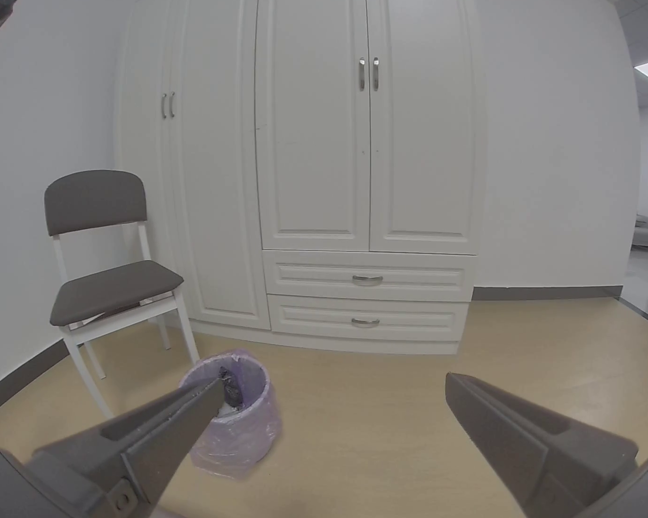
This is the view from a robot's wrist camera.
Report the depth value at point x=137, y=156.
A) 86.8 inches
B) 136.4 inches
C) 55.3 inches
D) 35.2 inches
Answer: D
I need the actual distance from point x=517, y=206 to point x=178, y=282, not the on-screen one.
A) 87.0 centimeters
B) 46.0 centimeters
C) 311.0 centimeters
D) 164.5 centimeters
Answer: D
